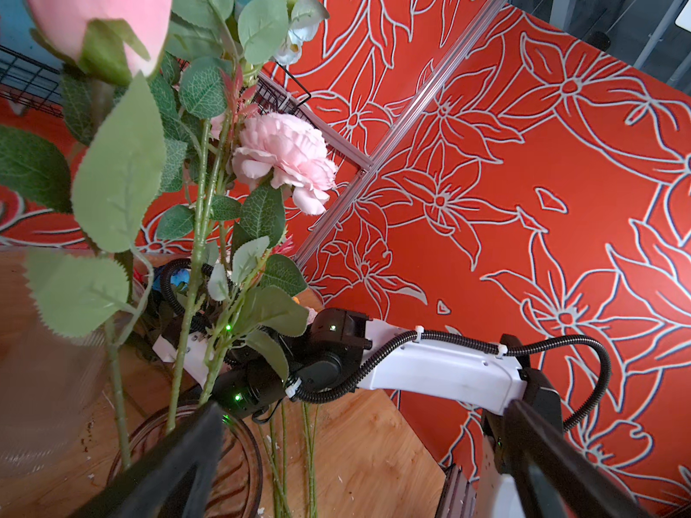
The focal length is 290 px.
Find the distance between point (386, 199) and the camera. around 89.4 centimeters
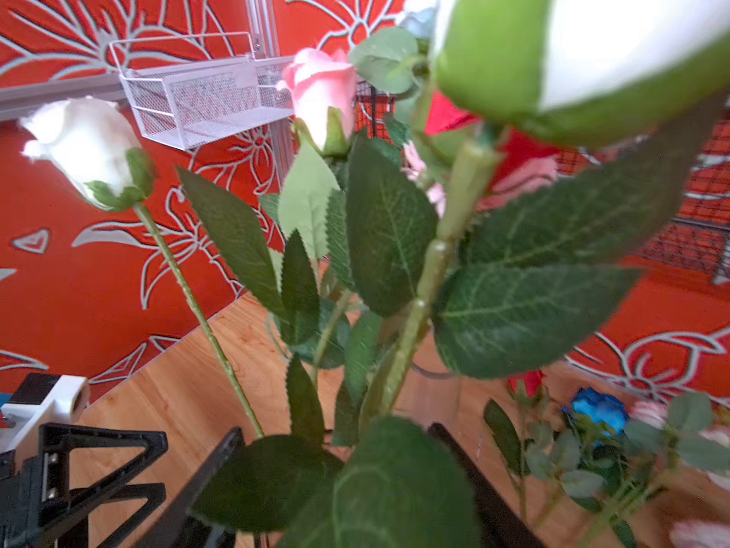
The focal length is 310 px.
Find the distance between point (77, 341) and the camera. around 49.0 centimeters
